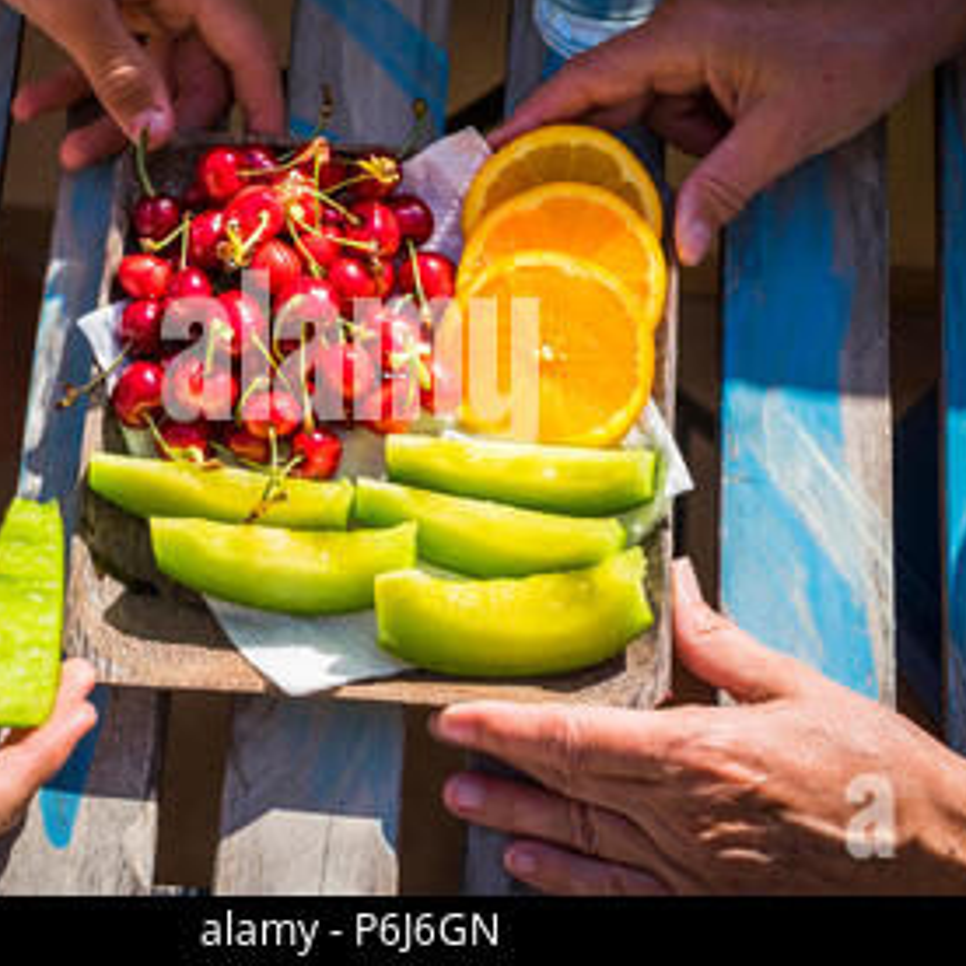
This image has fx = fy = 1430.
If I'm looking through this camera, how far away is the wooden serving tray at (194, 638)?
The wooden serving tray at (194, 638) sits about 477 millimetres away.
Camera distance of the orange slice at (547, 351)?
491 millimetres.
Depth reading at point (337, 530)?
Roughly 492 millimetres.
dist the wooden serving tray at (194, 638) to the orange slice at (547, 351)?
I'd say 154 millimetres.
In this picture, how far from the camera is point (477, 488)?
Around 489 millimetres.
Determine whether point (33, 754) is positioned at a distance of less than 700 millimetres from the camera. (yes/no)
Yes
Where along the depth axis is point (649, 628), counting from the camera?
480 millimetres from the camera.
